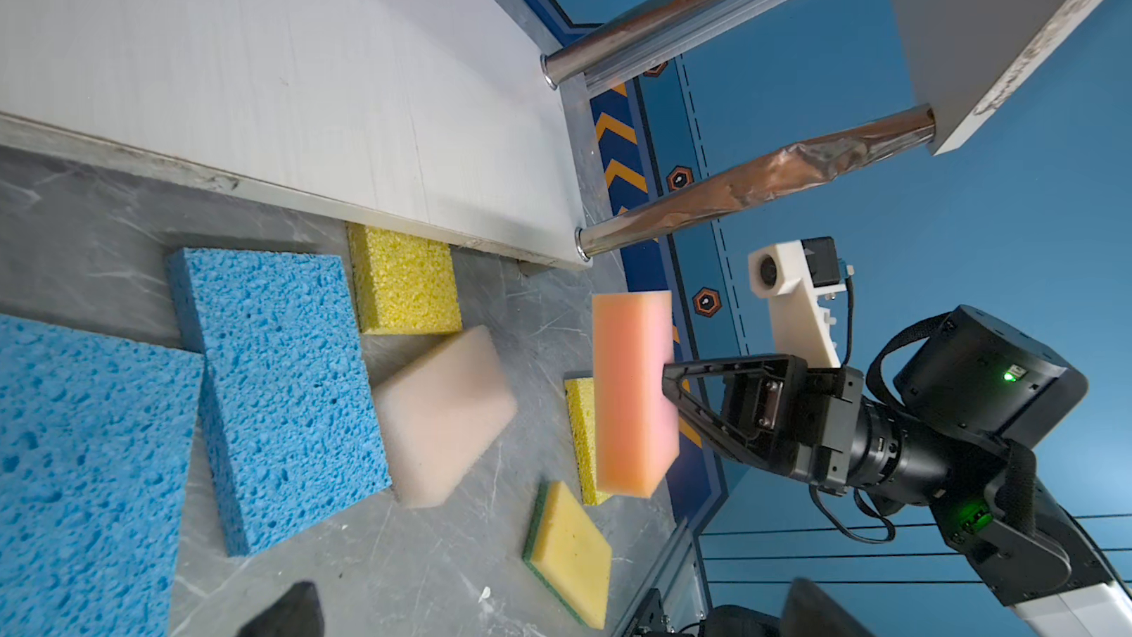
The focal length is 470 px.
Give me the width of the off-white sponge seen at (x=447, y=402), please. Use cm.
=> I'd estimate 7.1 cm.
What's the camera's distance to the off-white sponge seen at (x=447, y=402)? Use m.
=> The depth is 0.294 m.
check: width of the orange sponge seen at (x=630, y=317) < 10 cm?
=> yep
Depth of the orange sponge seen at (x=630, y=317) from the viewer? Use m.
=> I'd estimate 0.258 m.
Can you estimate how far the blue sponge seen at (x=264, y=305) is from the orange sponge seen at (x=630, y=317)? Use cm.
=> That's roughly 17.8 cm.
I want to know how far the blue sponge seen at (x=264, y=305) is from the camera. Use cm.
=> I'd estimate 21.6 cm.
